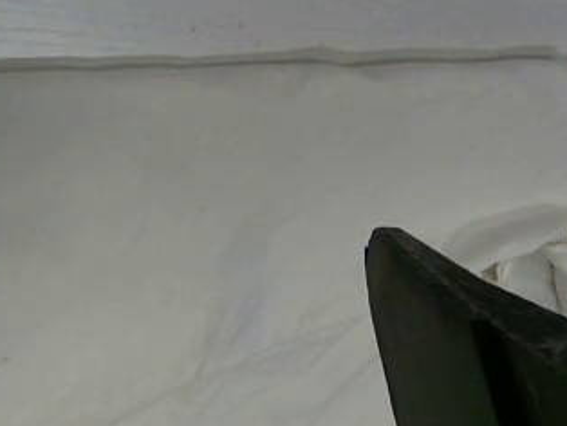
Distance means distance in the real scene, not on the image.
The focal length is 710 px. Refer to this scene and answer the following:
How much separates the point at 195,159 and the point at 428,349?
0.147 meters

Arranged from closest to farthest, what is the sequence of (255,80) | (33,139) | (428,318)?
1. (428,318)
2. (33,139)
3. (255,80)

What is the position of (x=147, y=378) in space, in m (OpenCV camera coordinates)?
(-0.055, 0.066, 0.286)

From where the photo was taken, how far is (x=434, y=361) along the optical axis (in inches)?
4.43

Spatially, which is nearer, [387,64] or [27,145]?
[27,145]

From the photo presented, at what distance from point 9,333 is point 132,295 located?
0.154ft

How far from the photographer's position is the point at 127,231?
0.242m

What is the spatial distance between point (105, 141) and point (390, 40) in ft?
0.425

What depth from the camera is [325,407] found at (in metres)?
0.396

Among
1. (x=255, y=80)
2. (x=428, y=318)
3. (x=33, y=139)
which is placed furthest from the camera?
(x=255, y=80)

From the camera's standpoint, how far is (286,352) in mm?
344

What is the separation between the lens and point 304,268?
0.319 metres

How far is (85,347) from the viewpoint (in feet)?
0.837

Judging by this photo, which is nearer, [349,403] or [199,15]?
[199,15]

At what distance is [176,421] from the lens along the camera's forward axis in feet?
1.026

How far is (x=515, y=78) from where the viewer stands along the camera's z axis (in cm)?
35.8

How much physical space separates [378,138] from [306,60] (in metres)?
0.061

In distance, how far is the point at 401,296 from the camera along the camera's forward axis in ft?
0.426

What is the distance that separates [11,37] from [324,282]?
19.5 cm

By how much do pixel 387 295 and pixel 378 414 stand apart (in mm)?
319

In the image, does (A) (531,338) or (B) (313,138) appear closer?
(A) (531,338)

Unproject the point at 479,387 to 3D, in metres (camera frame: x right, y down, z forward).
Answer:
(0.025, 0.022, 0.096)

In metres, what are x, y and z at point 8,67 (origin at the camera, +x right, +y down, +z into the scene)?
(-0.076, -0.040, 0.186)
